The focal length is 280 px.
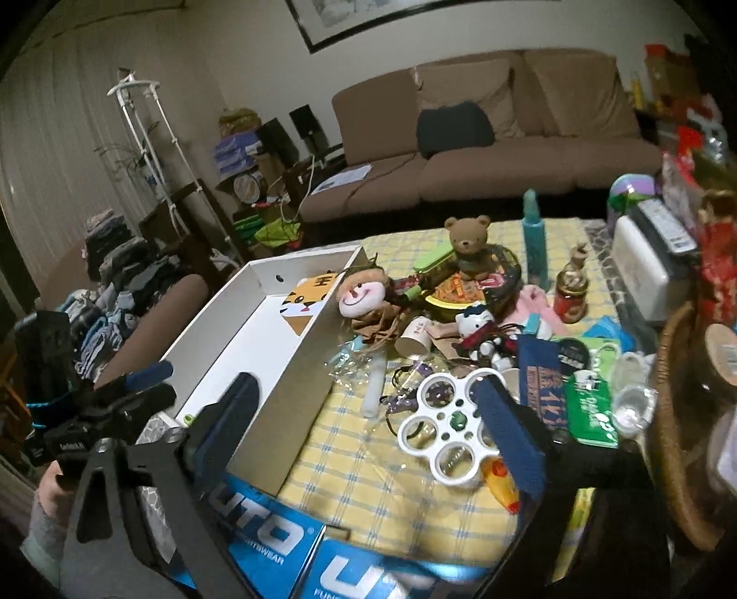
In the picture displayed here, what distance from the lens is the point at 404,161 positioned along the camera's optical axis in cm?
132.1

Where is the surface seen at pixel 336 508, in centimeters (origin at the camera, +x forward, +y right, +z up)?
(25.9, -3.5, -24.1)

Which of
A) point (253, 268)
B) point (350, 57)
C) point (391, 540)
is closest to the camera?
point (391, 540)

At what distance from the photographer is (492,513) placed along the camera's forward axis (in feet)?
0.651

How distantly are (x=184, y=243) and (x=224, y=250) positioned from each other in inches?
22.40

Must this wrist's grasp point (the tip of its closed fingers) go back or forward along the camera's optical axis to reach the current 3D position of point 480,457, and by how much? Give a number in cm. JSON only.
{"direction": "forward", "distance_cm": 7.3}

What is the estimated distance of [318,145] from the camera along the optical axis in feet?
5.990

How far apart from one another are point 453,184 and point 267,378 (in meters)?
0.955

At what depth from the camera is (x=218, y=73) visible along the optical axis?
1.586 metres

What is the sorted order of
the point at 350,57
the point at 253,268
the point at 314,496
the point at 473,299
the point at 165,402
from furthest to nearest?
the point at 350,57 > the point at 253,268 > the point at 473,299 > the point at 314,496 > the point at 165,402

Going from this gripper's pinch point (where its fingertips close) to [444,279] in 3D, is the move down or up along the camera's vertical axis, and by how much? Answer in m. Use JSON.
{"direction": "up", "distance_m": 0.064}

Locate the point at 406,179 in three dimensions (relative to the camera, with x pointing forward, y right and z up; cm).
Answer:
(112.1, 16.4, 49.7)

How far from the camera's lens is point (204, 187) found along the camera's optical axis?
1.346m

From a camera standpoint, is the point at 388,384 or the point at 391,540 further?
the point at 388,384

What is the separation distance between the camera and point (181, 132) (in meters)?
1.495

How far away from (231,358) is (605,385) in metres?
0.630

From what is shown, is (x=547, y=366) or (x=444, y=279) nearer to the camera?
(x=547, y=366)

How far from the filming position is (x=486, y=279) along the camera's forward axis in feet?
1.297

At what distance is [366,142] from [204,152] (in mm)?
1253

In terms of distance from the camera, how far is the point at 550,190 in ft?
2.795

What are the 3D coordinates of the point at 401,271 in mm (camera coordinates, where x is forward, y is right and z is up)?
(579, 70, 54)

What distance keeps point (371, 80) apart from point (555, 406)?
1839 mm

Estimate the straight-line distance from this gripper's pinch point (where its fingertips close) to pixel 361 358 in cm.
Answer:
27.3

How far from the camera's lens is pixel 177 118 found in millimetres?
1426

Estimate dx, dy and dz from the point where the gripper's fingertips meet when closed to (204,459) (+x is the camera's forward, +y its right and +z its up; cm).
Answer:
(-6.6, -4.9, -1.1)

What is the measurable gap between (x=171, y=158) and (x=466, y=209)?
1.736 m

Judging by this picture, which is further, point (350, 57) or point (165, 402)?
point (350, 57)
